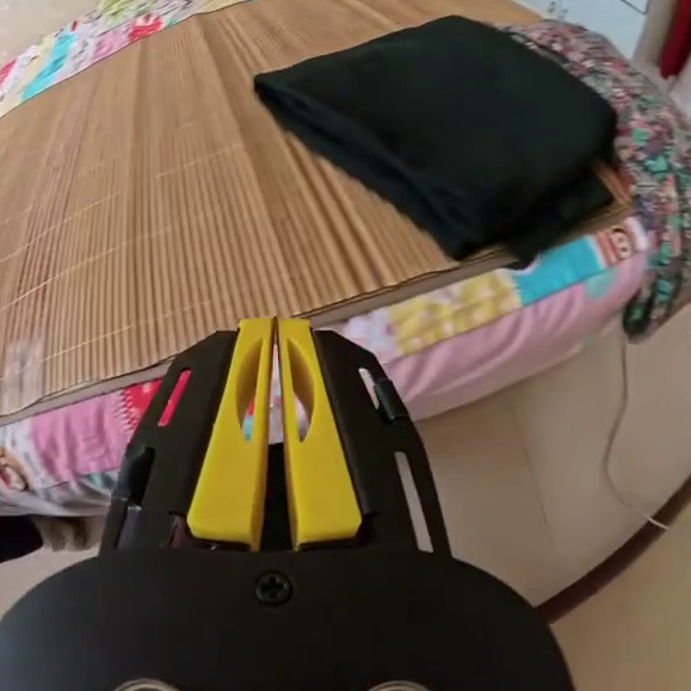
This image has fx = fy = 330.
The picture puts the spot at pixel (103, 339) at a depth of 0.255 m.
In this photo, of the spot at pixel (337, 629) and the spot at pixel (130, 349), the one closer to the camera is the spot at pixel (337, 629).
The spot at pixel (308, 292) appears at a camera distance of 0.282 m.
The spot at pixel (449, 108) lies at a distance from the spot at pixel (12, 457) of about 0.588 m.
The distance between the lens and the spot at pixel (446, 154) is 0.273 m.
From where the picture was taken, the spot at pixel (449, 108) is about 0.295 m away.
